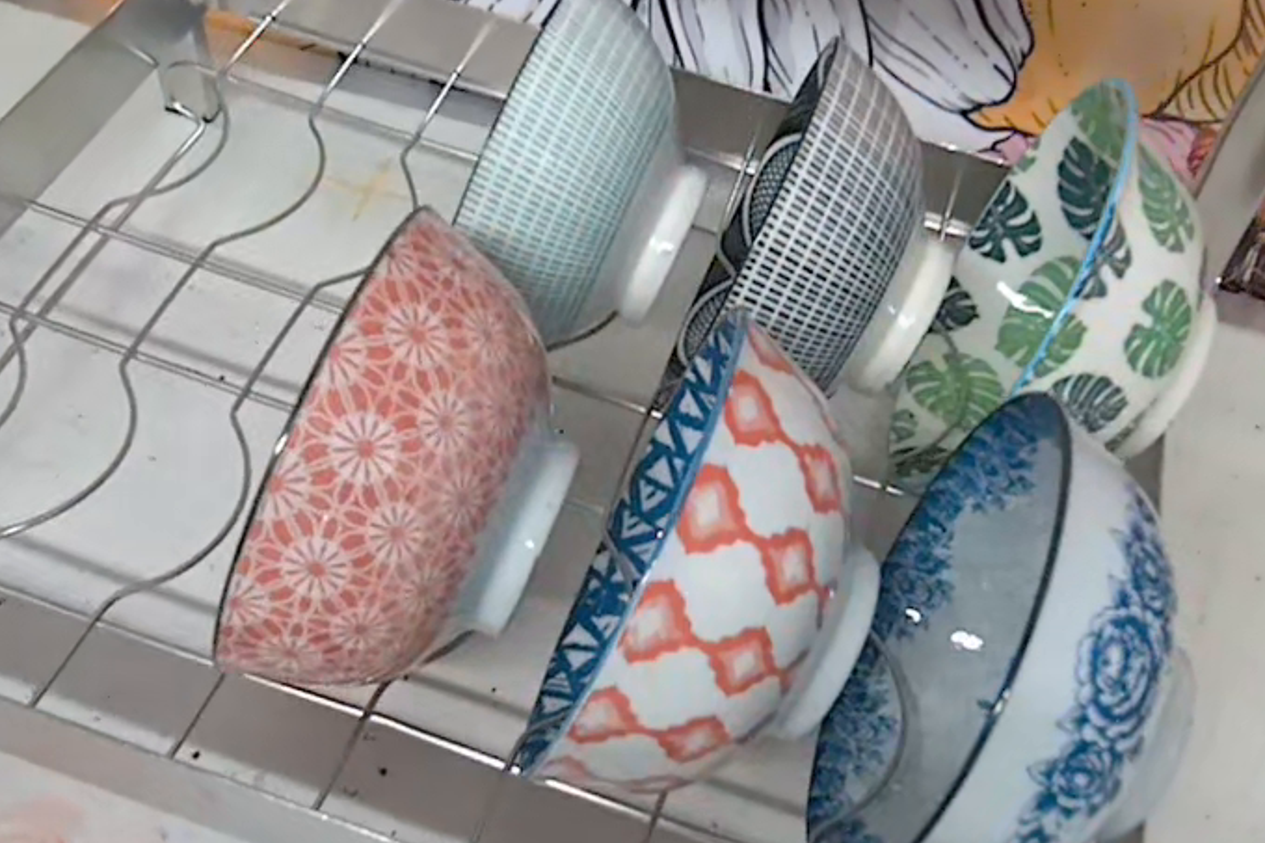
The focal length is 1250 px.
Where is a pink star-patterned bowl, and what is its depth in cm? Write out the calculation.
Position in the image: (419, 477)
Endpoints: (322, 686), (509, 284)
Span in pixels = √((509 - 322)² + (686 - 284)²) = 443 px
Physical span ≈ 9.5 cm
Depth = focal length × physical span / span in pixels = 1250 × 9.5 / 443 = 26.8 cm
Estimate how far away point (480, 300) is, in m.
0.281
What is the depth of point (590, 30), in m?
0.341
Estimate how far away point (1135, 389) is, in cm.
32.8
